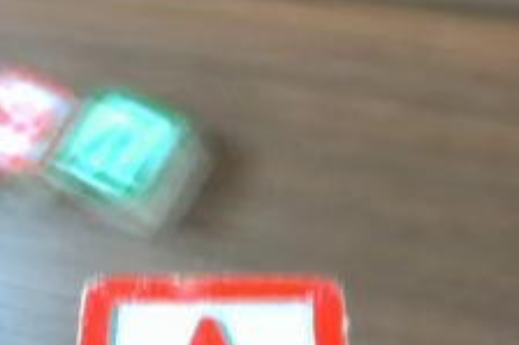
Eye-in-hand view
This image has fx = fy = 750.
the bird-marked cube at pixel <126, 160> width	0.047 m
